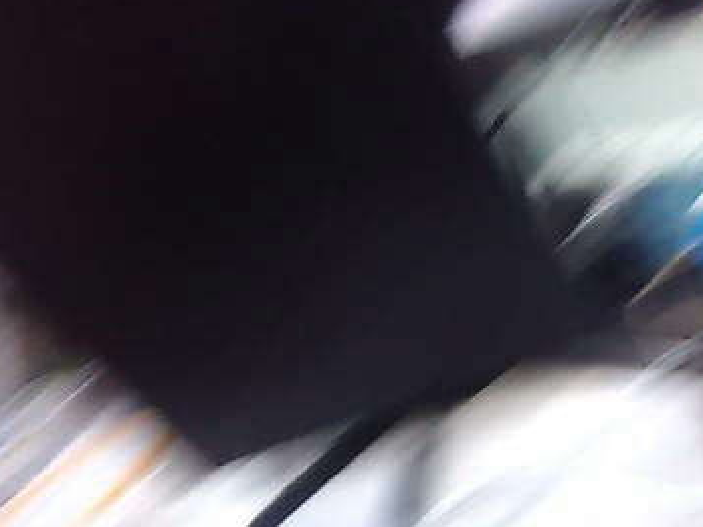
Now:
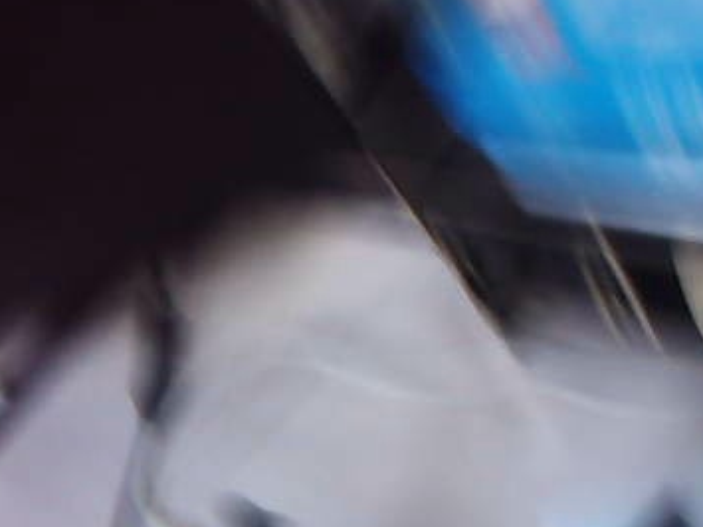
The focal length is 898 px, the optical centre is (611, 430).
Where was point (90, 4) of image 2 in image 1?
[417, 162]
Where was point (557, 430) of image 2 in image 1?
out of view
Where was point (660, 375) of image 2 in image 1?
out of view
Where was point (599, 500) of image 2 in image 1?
out of view
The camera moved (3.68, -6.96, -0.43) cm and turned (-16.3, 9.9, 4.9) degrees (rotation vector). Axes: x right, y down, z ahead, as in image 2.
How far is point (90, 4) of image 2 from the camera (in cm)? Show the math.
In image 1: (417, 162)
Lens distortion: small
With the camera's turn undone = (417, 162) rotated by (16.3, -9.9, -4.9) degrees = (164, -150)
Parallax in y = -150 - 4 = -154 px
Pixels from centre = -150 - 430 = -580 px
Depth = (focal length × move down - pixels from centre × move ahead) / parallax = (898 × (-6.96) - (-580) × (-0.43)) / (-154) = (-6250.08 - 249.4) / (-154) = -6499.48 / (-154) = 42.2 cm
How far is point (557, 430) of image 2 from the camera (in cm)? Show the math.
In image 1: out of view, so can't triangulate
Depth ≈ 44.0 cm
